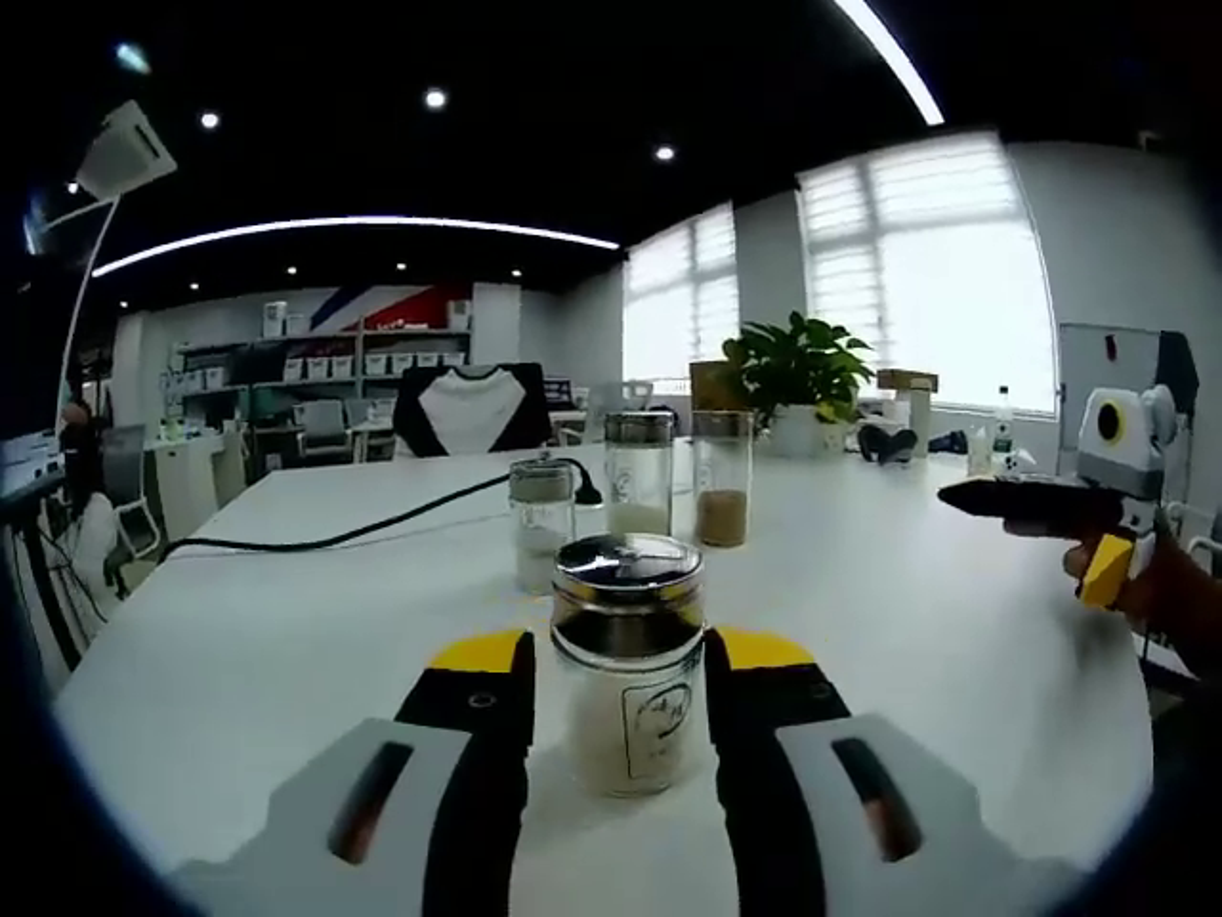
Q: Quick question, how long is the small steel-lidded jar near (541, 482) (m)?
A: approx. 0.093 metres
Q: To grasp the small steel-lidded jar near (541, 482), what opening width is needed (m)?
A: approx. 0.039 metres
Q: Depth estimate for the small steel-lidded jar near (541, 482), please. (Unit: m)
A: approx. 0.257 metres
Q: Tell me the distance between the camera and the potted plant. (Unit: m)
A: approx. 0.895 metres
